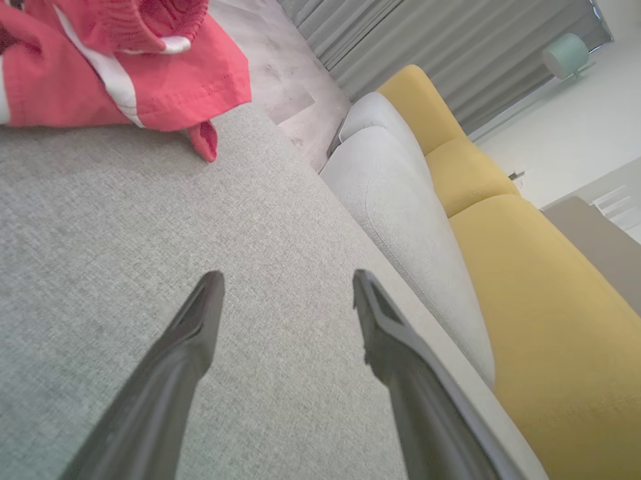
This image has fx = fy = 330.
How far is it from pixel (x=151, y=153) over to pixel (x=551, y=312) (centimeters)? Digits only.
104.9
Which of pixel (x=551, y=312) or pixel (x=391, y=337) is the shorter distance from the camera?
pixel (x=391, y=337)
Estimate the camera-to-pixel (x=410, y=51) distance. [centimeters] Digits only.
322.1
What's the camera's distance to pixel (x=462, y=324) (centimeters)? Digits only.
72.7
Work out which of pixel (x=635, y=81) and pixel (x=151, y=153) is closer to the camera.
pixel (x=151, y=153)
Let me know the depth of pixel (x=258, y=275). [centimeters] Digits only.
19.9
